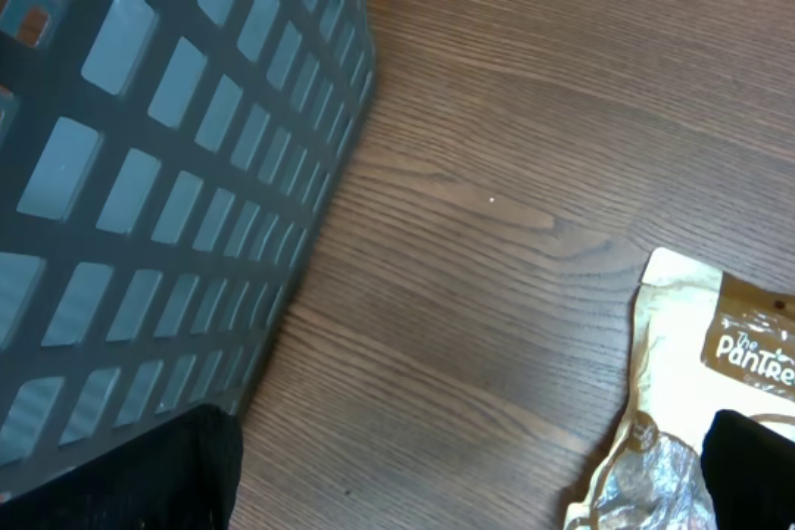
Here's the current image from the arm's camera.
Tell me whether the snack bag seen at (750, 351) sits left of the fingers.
No
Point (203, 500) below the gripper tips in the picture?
Yes
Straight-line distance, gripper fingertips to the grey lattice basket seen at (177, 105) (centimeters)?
13.7
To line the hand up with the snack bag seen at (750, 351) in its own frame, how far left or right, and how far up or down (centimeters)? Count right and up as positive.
[16.7, -9.3]
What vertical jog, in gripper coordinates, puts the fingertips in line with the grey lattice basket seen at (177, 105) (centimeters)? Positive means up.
5.1
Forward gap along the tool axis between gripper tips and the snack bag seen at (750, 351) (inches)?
6.1
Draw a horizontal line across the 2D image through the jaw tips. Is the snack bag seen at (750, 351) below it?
No
